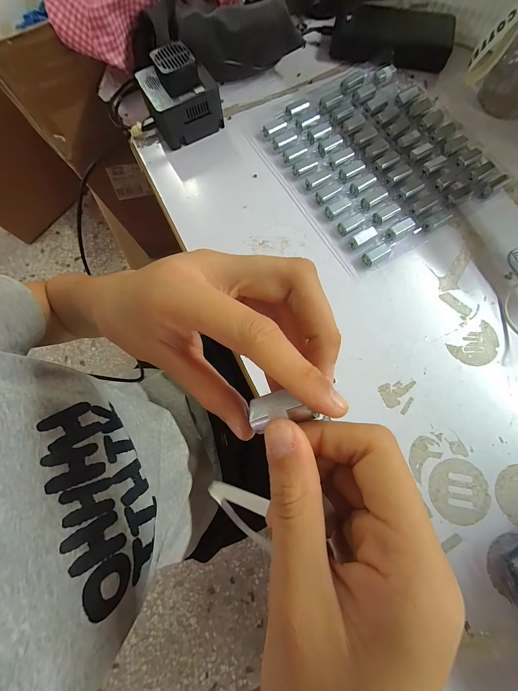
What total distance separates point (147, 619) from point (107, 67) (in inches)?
52.44

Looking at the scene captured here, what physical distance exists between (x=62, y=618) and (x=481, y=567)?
0.315m

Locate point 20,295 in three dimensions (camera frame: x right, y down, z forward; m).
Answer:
(-0.208, -0.043, 0.236)

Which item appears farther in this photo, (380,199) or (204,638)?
(204,638)

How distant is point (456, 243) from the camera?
0.953 feet

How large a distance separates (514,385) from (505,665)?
230mm

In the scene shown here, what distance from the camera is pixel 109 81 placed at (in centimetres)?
36.3

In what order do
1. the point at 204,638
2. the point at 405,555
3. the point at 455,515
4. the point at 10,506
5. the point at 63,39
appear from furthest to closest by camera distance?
1. the point at 204,638
2. the point at 63,39
3. the point at 455,515
4. the point at 10,506
5. the point at 405,555

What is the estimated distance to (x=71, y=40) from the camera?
0.327 metres

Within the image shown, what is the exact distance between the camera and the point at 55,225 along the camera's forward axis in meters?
1.198

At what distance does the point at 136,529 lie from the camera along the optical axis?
0.209 metres

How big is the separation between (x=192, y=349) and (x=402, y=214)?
11.79 inches

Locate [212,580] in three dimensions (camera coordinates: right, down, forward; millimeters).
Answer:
(-152, 787, 844)

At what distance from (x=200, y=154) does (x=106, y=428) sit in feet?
1.138

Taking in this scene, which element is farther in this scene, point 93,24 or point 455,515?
point 93,24

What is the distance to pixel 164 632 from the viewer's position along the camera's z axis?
0.809 meters

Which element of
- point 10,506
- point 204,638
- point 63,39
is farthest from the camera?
point 204,638

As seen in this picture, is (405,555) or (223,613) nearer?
(405,555)

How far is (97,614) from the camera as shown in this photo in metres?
0.164

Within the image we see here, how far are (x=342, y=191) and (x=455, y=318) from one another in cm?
19.1

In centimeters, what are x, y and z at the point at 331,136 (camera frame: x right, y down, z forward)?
(9.1, -25.6, 32.4)

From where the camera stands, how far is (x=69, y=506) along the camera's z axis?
0.190 meters

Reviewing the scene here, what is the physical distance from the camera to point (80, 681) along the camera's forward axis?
15.0cm
